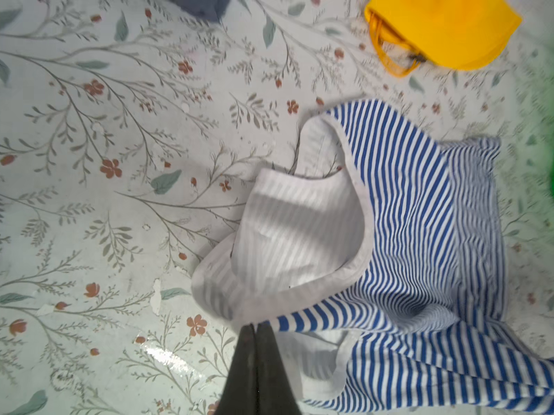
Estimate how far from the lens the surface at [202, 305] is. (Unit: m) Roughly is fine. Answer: 0.22 metres
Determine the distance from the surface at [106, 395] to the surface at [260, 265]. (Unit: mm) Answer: 167 millimetres
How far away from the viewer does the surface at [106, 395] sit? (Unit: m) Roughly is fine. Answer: 0.19 metres
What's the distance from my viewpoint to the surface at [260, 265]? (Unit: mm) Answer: 239 millimetres
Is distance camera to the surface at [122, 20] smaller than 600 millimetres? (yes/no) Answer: Yes
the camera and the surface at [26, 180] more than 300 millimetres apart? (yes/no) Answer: No
